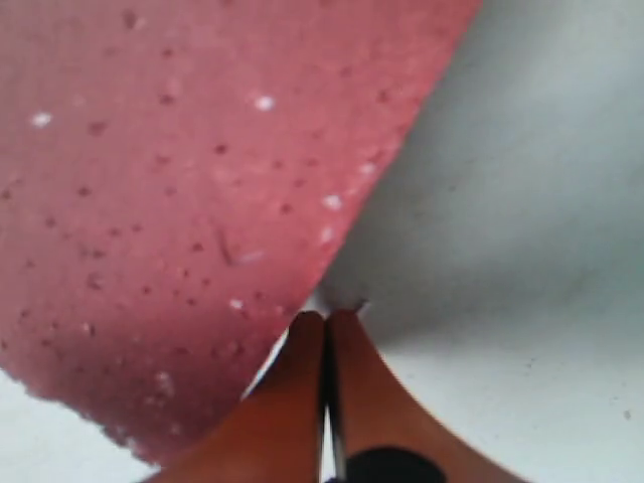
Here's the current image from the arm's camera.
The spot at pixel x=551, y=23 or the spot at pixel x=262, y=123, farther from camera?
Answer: The spot at pixel x=551, y=23.
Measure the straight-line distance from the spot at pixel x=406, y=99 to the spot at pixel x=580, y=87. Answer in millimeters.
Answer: 57 mm.
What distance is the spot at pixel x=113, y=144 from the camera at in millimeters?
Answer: 75 mm.
